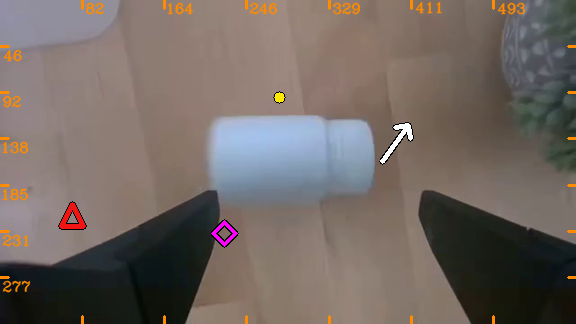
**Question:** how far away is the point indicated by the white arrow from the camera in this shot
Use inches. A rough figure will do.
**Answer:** 7 inches

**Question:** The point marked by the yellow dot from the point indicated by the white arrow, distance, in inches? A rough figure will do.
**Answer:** 3 inches

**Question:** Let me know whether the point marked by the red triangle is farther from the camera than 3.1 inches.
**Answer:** yes

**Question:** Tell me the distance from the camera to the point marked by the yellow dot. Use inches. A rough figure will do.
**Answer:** 7 inches

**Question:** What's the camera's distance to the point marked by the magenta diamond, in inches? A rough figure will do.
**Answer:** 7 inches

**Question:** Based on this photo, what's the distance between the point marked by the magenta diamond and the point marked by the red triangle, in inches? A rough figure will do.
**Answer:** 4 inches

